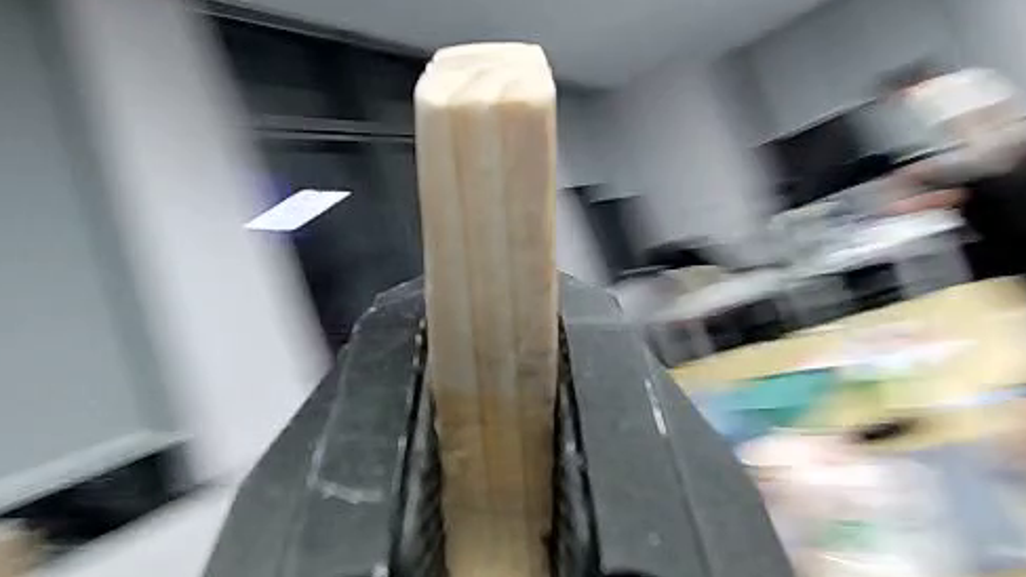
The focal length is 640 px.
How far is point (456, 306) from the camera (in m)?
0.069
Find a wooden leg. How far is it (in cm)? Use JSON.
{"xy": [491, 165], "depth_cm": 6.6}
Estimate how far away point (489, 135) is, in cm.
6.5
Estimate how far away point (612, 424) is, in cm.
6.4
